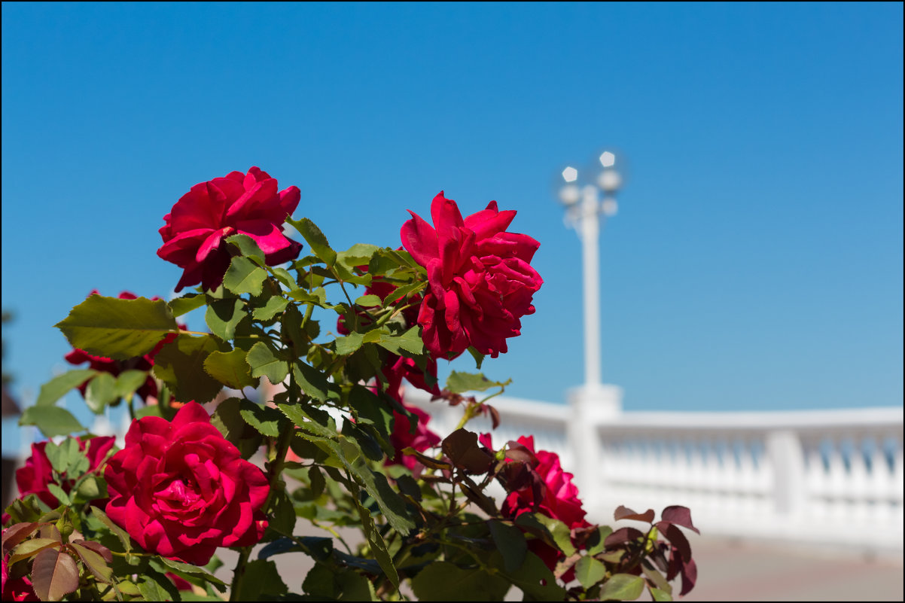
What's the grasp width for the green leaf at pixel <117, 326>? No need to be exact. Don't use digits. thirty-four millimetres
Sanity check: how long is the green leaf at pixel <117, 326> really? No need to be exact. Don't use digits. sixty-six millimetres
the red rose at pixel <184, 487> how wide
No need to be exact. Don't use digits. eighty-eight millimetres
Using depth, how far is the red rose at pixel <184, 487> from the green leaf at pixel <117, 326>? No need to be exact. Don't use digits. one hundred millimetres
